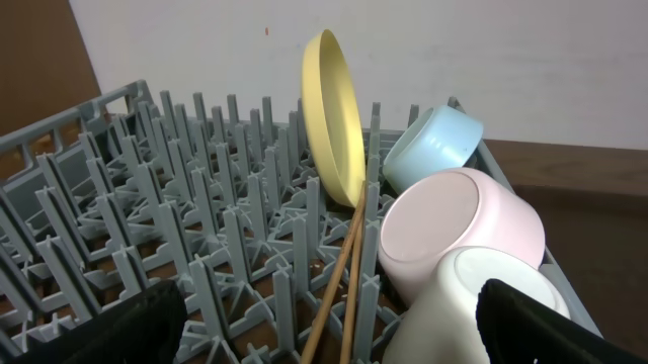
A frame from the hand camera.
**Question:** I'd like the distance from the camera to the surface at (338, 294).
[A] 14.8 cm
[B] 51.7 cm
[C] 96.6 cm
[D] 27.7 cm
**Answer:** [D]

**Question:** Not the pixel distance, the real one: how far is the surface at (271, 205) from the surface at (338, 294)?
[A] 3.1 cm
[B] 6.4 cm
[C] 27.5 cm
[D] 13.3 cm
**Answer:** [D]

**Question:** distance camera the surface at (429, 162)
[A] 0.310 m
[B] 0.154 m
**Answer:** [A]

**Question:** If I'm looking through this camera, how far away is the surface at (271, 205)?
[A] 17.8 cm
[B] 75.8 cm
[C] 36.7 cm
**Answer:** [C]

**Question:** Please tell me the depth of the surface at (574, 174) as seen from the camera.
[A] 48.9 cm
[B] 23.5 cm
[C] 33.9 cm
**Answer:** [A]

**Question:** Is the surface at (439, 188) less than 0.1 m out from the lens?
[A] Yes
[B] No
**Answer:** [B]

